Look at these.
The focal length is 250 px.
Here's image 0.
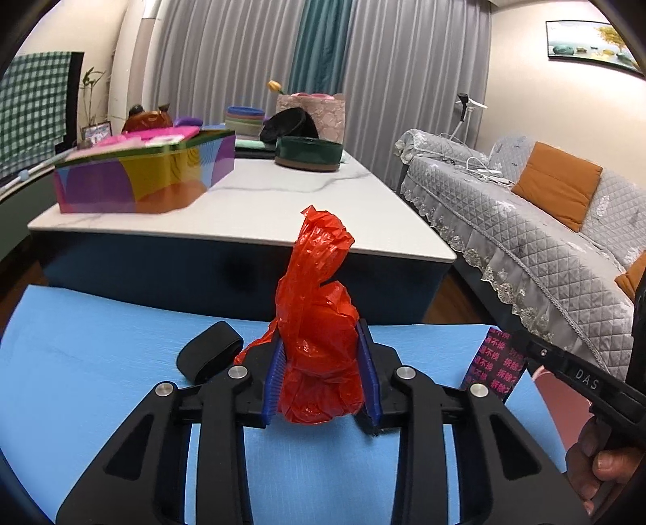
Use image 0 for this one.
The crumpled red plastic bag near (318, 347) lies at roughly 10.9 cm from the camera.
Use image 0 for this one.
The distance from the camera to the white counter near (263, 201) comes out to 28.5 cm.
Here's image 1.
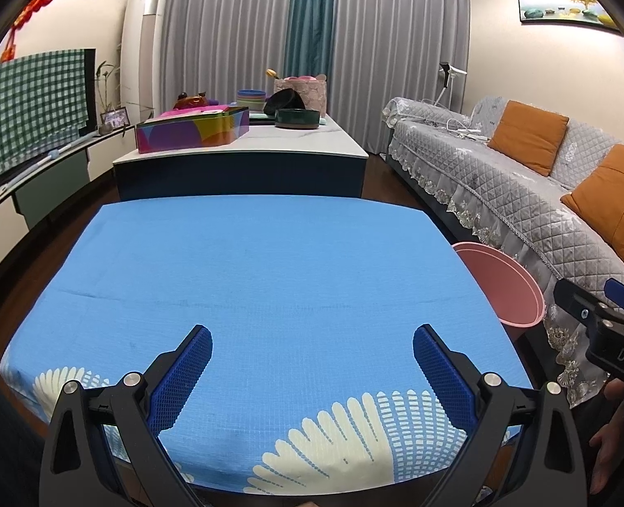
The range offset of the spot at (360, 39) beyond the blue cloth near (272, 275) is 128.4 cm.
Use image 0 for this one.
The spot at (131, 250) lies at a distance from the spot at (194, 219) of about 7.9 cm.
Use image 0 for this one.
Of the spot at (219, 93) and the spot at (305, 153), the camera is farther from the spot at (219, 93).
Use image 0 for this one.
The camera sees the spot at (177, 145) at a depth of 20.3 cm.
